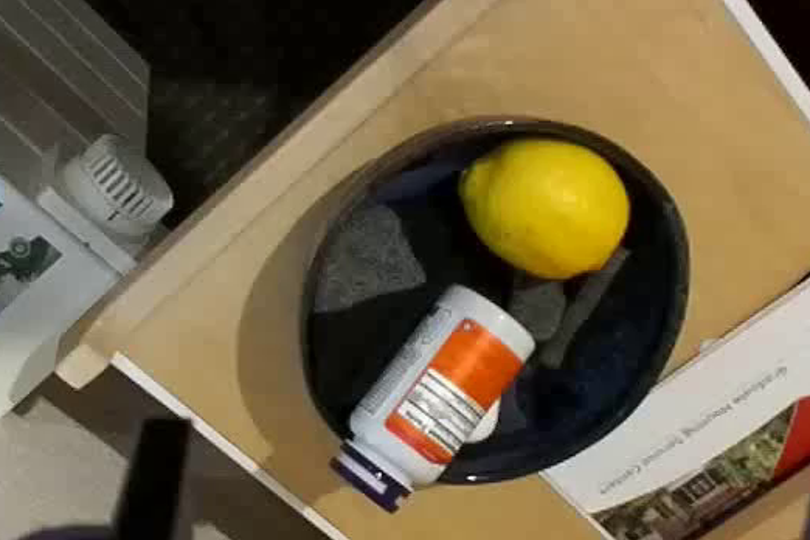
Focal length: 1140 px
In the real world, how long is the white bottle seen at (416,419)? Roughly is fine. About 0.11 meters.
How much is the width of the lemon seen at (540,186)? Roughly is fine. About 0.07 meters.
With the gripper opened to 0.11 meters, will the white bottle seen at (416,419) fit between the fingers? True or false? True.
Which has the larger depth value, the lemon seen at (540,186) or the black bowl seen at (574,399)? The black bowl.
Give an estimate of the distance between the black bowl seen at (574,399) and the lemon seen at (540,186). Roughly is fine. About 0.14 meters.
